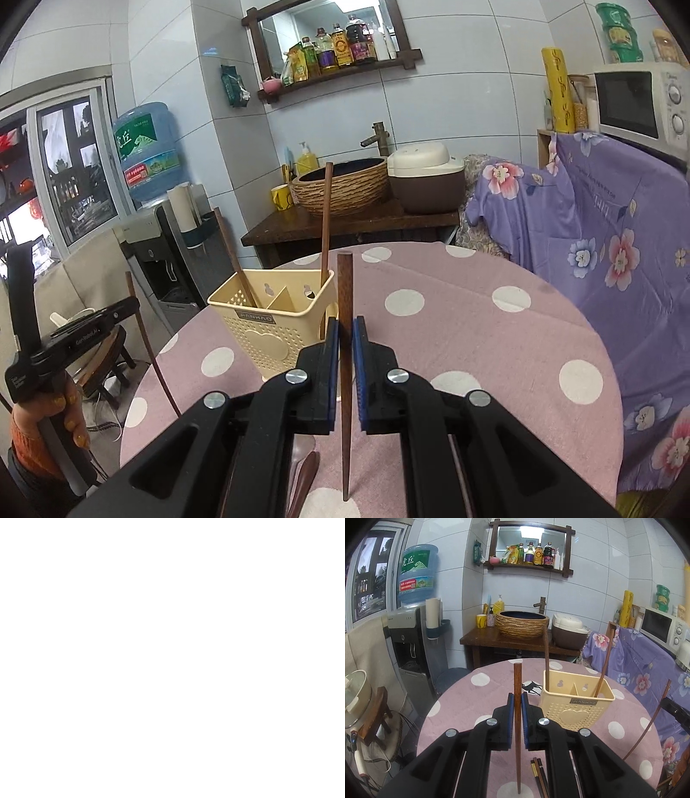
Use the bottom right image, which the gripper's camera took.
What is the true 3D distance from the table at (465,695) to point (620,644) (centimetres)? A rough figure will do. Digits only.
118

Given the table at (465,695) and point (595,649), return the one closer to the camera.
table at (465,695)

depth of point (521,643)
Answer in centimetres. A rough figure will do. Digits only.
80

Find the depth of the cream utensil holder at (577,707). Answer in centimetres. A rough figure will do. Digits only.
21

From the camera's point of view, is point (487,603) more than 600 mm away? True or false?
True

